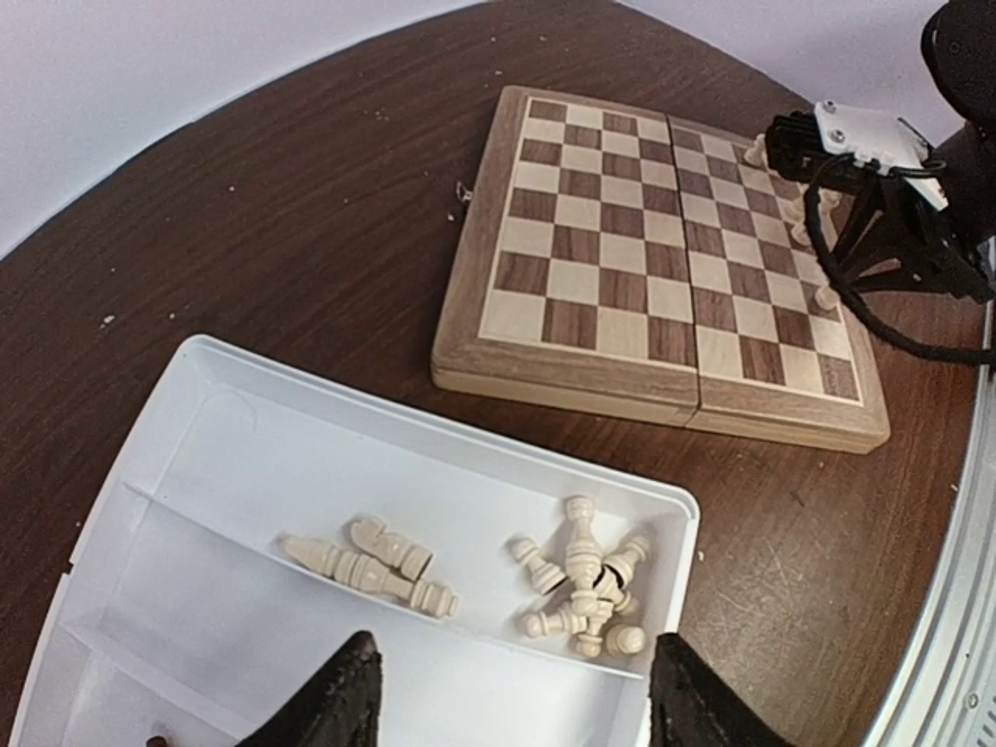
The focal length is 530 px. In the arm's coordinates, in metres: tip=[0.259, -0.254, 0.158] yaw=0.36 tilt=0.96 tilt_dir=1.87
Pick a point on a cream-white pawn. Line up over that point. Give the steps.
Cream-white pawn: pixel (548, 575)
Spot straight below the gripper: (489, 666)
Offset right in the picture ≈ 0.025 m
Offset up in the picture ≈ 0.042 m
Picture right, in the arm's axes = (cos(yaw), sin(yaw)) = (cos(0.36), sin(0.36)) = (0.936, 0.352)
Picture up, in the arm's axes = (-sin(yaw), cos(yaw)) = (-0.352, 0.936)
Move = offset right * picture right + offset up * picture up = 0.025 * (0.936, 0.352) + 0.042 * (-0.352, 0.936) = (0.009, 0.048) m
New position = tip + move = (0.259, -0.254) + (0.009, 0.048) = (0.268, -0.206) m
Length of the move = sqrt(0.009^2 + 0.048^2) = 0.049 m
Lined up before moving (within 0.02 m)? 0.049 >= 0.02, so no
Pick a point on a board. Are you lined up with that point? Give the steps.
Board: pixel (634, 280)
Spot straight below the gripper: (489, 666)
Offset right in the picture ≈ 0.079 m
Offset up in the picture ≈ 0.210 m
Picture right, in the arm's axes = (cos(yaw), sin(yaw)) = (cos(0.36), sin(0.36)) = (0.936, 0.352)
Picture up, in the arm's axes = (-sin(yaw), cos(yaw)) = (-0.352, 0.936)
Move = offset right * picture right + offset up * picture up = 0.079 * (0.936, 0.352) + 0.210 * (-0.352, 0.936) = (0.000, 0.224) m
New position = tip + move = (0.259, -0.254) + (0.000, 0.224) = (0.259, -0.030) m
Length of the move = sqrt(0.000^2 + 0.224^2) = 0.224 m
Lined up (within 0.02 m)? 0.224 >= 0.02, so no
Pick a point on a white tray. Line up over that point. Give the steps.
White tray: pixel (181, 634)
Spot straight below the gripper: (489, 666)
Offset right in the picture ≈ -0.152 m
Offset up in the picture ≈ -0.003 m
Picture right, in the arm's axes = (cos(yaw), sin(yaw)) = (cos(0.36), sin(0.36)) = (0.936, 0.352)
Picture up, in the arm's axes = (-sin(yaw), cos(yaw)) = (-0.352, 0.936)
Move = offset right * picture right + offset up * picture up = -0.152 * (0.936, 0.352) + (-0.003) * (-0.352, 0.936) = (-0.141, -0.056) m
New position = tip + move = (0.259, -0.254) + (-0.141, -0.056) = (0.118, -0.310) m
Length of the move = sqrt((-0.141)^2 + (-0.056)^2) = 0.152 m
Lined up before moving (within 0.02 m)? 0.152 >= 0.02, so no
